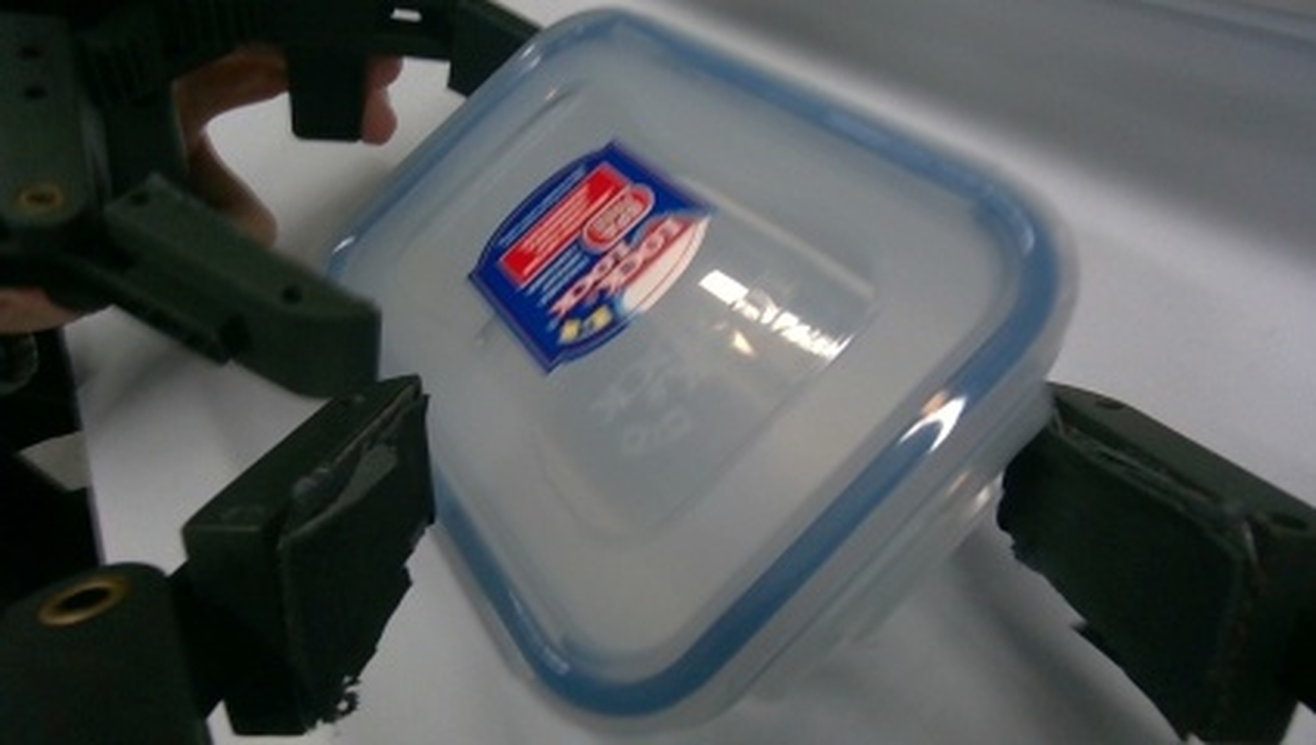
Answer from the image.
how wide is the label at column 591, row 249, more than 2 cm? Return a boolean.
True
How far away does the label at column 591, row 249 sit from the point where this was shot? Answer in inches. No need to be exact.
4 in.
